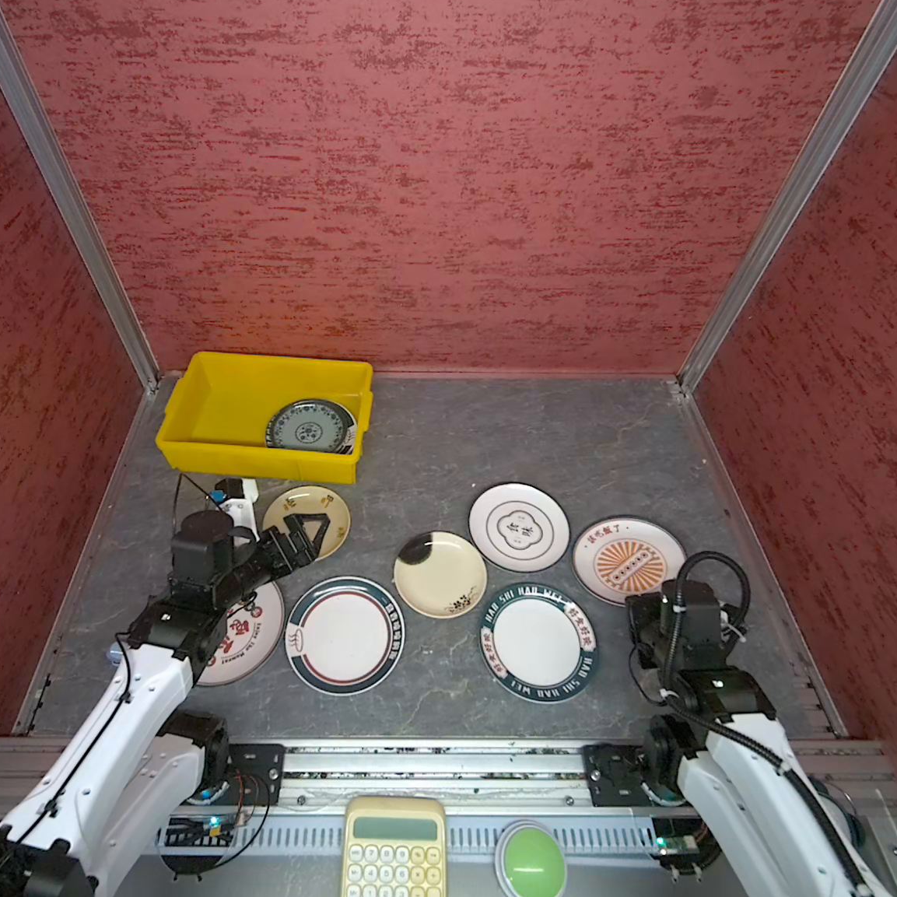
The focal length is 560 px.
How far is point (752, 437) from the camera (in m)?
1.074
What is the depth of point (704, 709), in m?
0.597
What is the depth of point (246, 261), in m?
1.059
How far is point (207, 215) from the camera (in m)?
0.992
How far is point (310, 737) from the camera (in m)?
0.794
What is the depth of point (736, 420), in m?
1.133
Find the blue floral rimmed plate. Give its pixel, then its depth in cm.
(298, 425), 113.8 cm
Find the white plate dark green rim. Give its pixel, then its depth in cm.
(348, 443), 110.5 cm
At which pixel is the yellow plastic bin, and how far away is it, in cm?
(220, 408), 118.3 cm
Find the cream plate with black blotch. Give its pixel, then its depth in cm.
(437, 575), 93.8 cm
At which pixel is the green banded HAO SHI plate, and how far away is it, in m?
(539, 642), 0.877 m
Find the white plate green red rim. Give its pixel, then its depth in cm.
(345, 636), 86.9 cm
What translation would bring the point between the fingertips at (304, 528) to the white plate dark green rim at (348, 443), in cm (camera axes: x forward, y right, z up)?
28.5, 3.9, 11.6
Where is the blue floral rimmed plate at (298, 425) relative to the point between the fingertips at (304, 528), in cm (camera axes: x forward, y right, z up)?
31.8, -6.4, 15.3
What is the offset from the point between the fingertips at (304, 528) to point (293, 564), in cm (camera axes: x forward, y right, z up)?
-10.3, 0.3, -2.8
